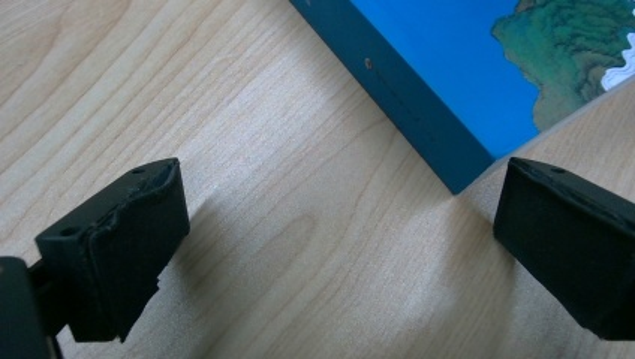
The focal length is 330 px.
**Question:** What's the range from the camera to point x=484, y=268 (inches)? Answer in a sentence.
**Answer:** The camera is 3.6 inches from point x=484, y=268.

**Question:** Point x=223, y=344 from point x=310, y=17, distance (inches)? Answer in a sentence.
**Answer:** It comes to 4.5 inches.

**Question:** Can you tell if point x=149, y=295 is more than 1 inch away from the camera?
**Answer:** yes

**Question:** Let me know the depth of point x=141, y=84. (Unit: inches) Answer in a sentence.
**Answer:** Its depth is about 4.6 inches.

**Question:** Distance from point x=484, y=268 to point x=390, y=304 (inches)? Answer in a sentence.
**Answer:** I'd say 1.2 inches.

**Question:** Looking at this photo, what's the depth of point x=310, y=17 (inches)? Tell me briefly.
**Answer:** Roughly 4.9 inches.

**Question:** Estimate the camera's range to point x=390, y=304. (Unit: inches) Tell me briefly.
**Answer:** Roughly 3.5 inches from the viewpoint.

